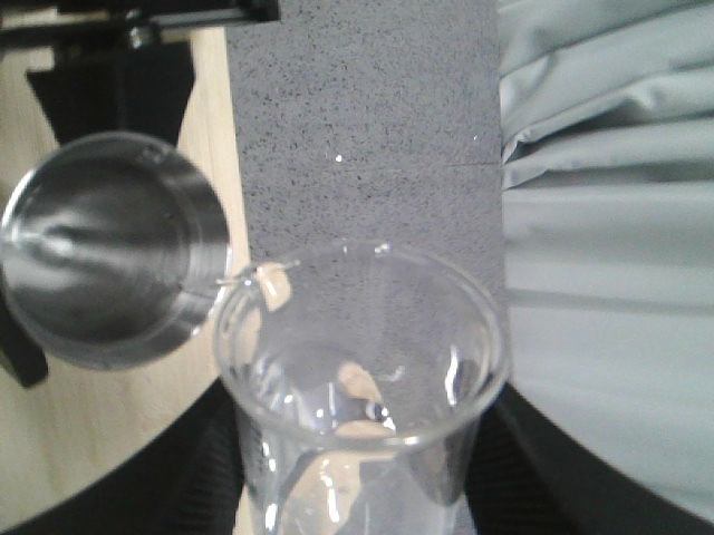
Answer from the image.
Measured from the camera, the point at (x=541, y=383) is 56 centimeters away.
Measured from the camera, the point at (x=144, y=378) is 27 centimeters away.
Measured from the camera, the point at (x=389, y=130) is 42 centimeters away.
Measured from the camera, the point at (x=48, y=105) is 15 centimeters away.
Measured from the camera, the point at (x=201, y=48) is 28 centimeters away.
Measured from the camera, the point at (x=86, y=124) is 13 centimeters away.
